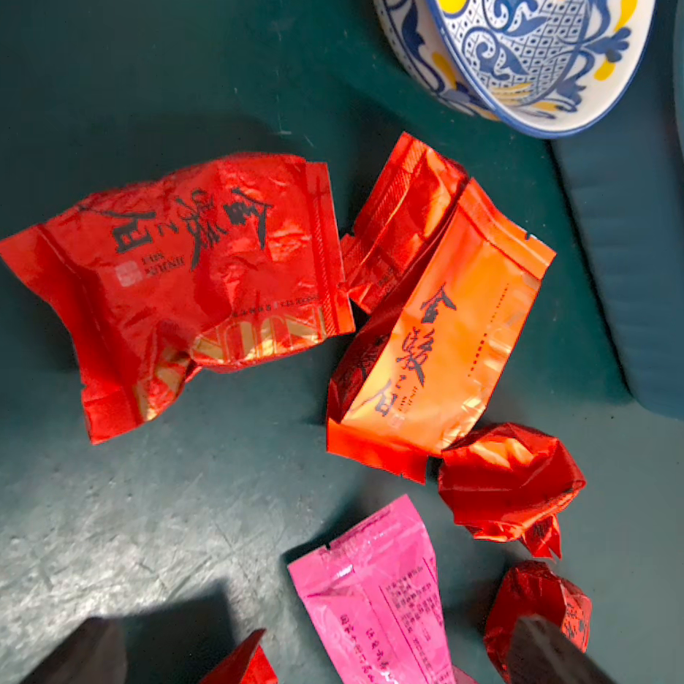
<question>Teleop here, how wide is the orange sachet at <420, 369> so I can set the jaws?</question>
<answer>5.4 cm.</answer>
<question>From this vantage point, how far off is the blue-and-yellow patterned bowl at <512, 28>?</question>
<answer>19.1 cm.</answer>
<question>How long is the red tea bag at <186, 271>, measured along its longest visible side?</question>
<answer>8.3 cm.</answer>
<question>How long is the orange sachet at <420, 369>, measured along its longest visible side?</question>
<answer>9.9 cm.</answer>
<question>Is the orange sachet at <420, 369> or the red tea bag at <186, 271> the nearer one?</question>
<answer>The red tea bag.</answer>
